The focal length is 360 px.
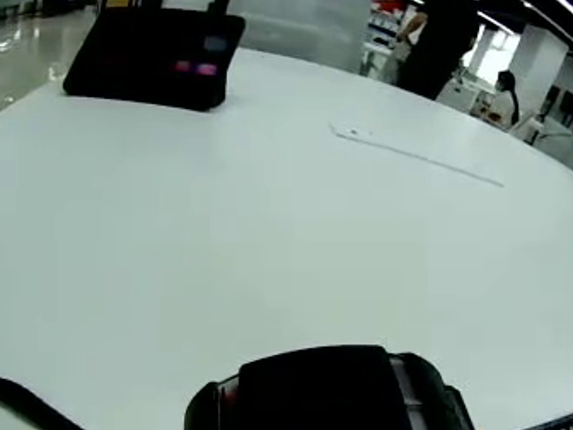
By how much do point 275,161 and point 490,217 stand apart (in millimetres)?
269

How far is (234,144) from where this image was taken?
376mm

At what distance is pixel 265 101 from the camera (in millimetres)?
536

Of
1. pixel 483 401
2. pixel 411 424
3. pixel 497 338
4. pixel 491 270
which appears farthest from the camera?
pixel 491 270

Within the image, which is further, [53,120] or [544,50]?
[544,50]

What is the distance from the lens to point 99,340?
155 millimetres

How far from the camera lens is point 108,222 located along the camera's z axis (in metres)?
0.229

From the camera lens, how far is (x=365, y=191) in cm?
35.4

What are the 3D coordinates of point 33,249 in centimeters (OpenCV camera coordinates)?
(-16.5, 1.4, 19.2)

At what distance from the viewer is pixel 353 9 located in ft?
3.439

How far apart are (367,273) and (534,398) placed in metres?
0.150

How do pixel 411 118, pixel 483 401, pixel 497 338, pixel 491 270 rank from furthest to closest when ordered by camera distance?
pixel 411 118 → pixel 491 270 → pixel 497 338 → pixel 483 401

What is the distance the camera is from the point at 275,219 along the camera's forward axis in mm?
276

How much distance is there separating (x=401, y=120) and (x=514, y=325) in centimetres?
52.1

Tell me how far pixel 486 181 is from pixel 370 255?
1.222 ft

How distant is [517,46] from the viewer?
475.4 centimetres

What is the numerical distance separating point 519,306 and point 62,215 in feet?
1.222

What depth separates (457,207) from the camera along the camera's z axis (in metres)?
0.393

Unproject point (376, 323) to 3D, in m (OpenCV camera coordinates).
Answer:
(0.054, 0.065, 0.208)

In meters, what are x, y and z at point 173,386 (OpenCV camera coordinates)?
(-0.054, 0.075, 0.146)

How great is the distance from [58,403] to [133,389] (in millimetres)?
38

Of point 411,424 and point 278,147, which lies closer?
point 411,424

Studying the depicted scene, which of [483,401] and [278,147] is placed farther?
[278,147]
